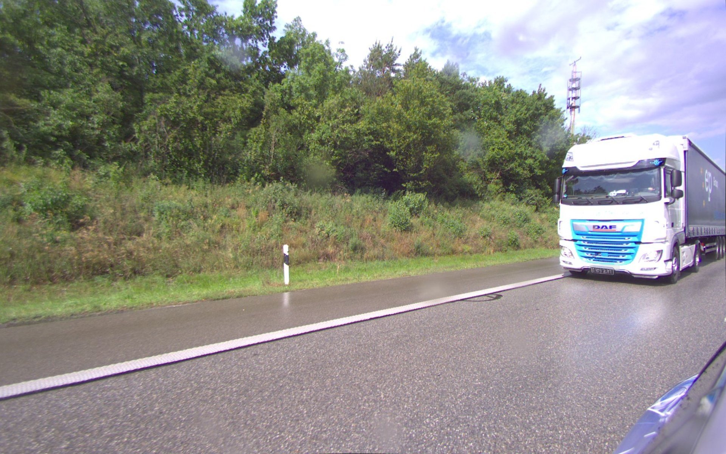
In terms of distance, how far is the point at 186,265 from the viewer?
10233 millimetres

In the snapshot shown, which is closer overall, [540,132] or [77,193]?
[77,193]

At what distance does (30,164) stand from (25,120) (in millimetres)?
1633

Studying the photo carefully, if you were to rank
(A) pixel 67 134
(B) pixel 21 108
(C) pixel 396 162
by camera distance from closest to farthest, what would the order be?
(B) pixel 21 108 < (A) pixel 67 134 < (C) pixel 396 162

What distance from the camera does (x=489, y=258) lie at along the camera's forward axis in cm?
1589

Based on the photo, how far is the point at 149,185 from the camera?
14.1 meters

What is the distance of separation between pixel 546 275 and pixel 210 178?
13.4 metres

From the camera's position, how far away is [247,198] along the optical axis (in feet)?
51.1

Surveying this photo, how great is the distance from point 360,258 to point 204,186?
6903mm

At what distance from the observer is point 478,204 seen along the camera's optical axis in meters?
25.2

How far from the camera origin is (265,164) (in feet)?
61.4

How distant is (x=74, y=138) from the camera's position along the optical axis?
1397cm

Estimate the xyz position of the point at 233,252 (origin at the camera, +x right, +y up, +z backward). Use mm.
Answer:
(-3769, -881, -11308)

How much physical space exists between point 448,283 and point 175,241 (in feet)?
25.1

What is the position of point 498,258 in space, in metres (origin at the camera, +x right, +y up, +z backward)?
(5.98, -1.49, -15.97)

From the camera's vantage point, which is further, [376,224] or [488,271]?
[376,224]

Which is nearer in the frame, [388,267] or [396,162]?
[388,267]

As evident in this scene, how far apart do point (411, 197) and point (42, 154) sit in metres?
15.2

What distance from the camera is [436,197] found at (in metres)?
23.9

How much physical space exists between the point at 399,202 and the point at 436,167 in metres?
2.91

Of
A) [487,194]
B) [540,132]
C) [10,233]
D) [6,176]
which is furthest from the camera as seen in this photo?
[540,132]

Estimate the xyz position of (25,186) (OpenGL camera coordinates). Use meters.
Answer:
(-9.36, 0.98, -10.58)

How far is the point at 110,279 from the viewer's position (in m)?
9.01
